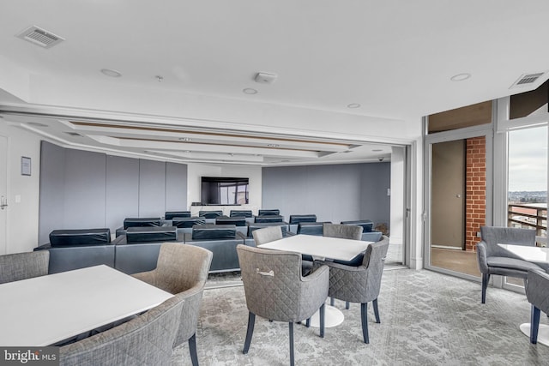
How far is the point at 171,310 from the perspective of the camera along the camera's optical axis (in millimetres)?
1012

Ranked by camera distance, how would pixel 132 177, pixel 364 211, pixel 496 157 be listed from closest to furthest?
pixel 496 157, pixel 132 177, pixel 364 211

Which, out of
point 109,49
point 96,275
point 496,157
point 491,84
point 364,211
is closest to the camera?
point 96,275

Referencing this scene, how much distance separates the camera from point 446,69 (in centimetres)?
262

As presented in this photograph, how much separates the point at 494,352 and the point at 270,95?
11.0ft

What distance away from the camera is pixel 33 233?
471 cm

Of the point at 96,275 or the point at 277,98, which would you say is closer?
the point at 96,275

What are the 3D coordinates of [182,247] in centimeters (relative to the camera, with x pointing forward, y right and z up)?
(204, -72, -50)

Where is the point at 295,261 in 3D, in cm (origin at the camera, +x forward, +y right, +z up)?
(183, 15, -55)

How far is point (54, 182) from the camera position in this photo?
17.6 feet

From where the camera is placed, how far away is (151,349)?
0.95 meters

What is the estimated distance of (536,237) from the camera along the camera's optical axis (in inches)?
129

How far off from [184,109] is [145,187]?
4989mm

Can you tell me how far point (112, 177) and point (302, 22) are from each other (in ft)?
21.4

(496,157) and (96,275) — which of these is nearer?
(96,275)

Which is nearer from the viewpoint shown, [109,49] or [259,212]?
[109,49]

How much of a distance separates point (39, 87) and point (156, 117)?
1.16 metres

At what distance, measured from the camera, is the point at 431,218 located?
4461 millimetres

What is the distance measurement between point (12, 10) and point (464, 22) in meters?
3.13

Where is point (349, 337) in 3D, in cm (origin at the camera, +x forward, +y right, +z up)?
(235, 67, -138)

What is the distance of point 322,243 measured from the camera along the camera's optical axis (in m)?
2.81

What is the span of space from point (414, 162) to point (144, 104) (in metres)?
4.24

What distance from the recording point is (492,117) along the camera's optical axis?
3705 mm
